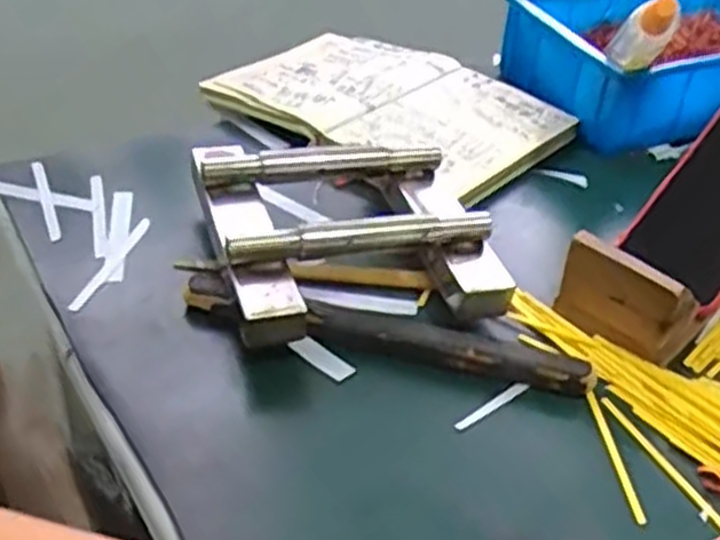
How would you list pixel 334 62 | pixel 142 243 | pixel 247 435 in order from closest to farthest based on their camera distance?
pixel 247 435 < pixel 142 243 < pixel 334 62

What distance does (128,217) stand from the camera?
0.654 metres

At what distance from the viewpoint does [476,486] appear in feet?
1.641

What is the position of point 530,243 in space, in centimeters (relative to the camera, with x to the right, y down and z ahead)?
(13.5, -2.1, 69.6)

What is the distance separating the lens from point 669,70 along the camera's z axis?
763 millimetres

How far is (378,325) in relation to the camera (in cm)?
56.3

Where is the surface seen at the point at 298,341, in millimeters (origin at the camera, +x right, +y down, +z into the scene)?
(-38, 44, 543)

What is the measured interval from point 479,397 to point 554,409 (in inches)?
1.84

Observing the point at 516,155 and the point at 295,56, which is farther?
the point at 295,56

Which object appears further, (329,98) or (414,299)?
(329,98)

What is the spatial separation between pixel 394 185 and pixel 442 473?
9.53 inches

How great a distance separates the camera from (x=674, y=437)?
519 millimetres

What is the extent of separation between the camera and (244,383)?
53.7 centimetres

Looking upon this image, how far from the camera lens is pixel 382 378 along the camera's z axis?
53.6 cm

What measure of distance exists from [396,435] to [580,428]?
0.111 metres

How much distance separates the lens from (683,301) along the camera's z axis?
1.756 feet

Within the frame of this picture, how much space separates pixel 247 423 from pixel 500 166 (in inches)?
12.86

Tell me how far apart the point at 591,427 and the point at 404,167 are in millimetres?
242

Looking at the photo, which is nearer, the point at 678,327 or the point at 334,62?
the point at 678,327

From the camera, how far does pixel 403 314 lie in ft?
1.919

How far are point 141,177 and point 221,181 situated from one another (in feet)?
0.345

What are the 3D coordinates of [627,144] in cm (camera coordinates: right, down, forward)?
(24.0, -11.2, 78.5)

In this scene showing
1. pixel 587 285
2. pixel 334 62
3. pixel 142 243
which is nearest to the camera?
pixel 587 285
